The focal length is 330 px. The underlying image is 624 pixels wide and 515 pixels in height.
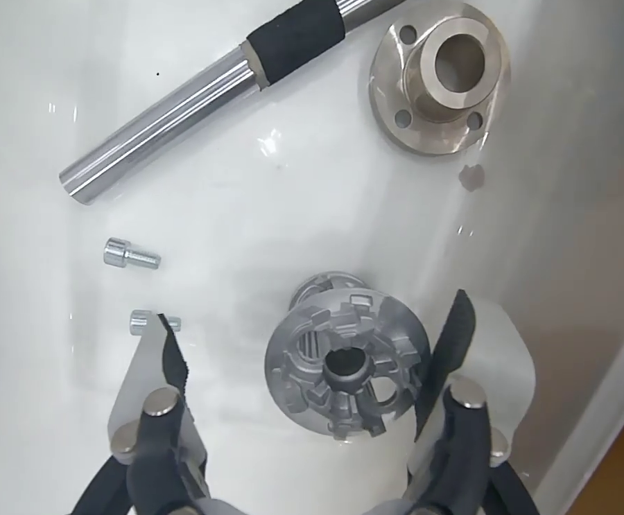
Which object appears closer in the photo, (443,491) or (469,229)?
(443,491)

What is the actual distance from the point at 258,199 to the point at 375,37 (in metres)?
0.090

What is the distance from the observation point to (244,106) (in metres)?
0.157

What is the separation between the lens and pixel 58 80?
6.10 inches

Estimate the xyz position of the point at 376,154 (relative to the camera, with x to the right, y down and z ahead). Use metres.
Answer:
(0.031, -0.050, 0.164)

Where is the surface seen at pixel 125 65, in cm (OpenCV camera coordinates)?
(-8.5, -8.7, 15.5)

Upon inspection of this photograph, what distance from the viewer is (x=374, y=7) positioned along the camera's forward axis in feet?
0.441

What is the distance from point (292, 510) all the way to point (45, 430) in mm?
162

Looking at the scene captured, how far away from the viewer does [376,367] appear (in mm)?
104

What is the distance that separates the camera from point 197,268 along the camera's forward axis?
6.88 inches

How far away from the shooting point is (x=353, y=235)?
0.570 ft

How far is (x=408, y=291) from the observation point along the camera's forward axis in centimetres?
17.8

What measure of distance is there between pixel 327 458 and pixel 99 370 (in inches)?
5.81

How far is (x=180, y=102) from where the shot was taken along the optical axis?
0.142 meters

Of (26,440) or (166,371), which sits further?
(26,440)

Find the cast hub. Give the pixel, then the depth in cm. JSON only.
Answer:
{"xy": [340, 367], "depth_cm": 10.5}

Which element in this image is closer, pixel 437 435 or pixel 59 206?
pixel 437 435

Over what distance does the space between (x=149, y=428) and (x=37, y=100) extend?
0.167m
